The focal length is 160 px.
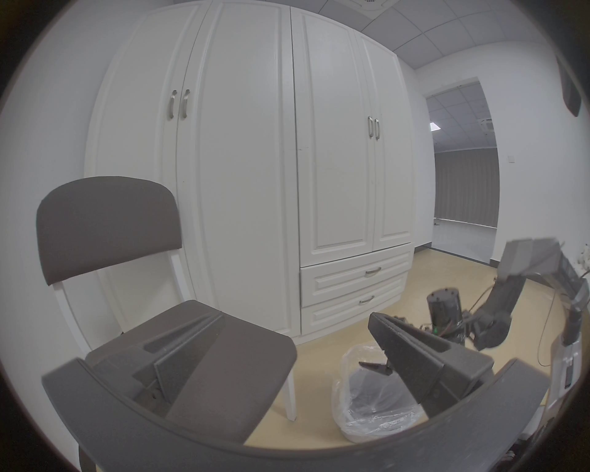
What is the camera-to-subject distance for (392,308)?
91.3 cm

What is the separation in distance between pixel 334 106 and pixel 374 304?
3.462 ft

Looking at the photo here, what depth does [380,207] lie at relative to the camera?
723mm

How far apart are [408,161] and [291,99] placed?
2.401ft

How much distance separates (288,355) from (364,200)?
66.0cm

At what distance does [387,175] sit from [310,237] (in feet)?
1.72

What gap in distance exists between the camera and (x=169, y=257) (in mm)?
399

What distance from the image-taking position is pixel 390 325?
2.66 inches

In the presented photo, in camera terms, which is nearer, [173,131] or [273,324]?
[173,131]

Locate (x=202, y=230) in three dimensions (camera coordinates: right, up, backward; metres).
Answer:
(-0.296, 0.021, -0.466)

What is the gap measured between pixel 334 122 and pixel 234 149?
406mm

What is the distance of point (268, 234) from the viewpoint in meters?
0.55

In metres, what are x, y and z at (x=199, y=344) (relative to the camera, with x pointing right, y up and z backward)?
(-0.048, -0.055, -0.064)

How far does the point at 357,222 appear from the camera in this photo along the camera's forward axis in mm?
683

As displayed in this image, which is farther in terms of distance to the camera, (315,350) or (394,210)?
(394,210)

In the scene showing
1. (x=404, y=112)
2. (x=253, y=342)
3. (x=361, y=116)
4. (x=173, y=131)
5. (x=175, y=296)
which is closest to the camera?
(x=253, y=342)

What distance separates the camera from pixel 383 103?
2.018 ft

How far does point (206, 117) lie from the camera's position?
0.39 meters

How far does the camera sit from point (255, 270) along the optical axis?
1.828ft

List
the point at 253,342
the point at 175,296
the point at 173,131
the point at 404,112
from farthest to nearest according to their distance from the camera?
1. the point at 404,112
2. the point at 175,296
3. the point at 173,131
4. the point at 253,342

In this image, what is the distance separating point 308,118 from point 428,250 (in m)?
2.47

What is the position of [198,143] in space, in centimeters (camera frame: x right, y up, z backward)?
(-30.1, 28.9, -40.7)

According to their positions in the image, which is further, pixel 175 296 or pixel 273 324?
pixel 273 324
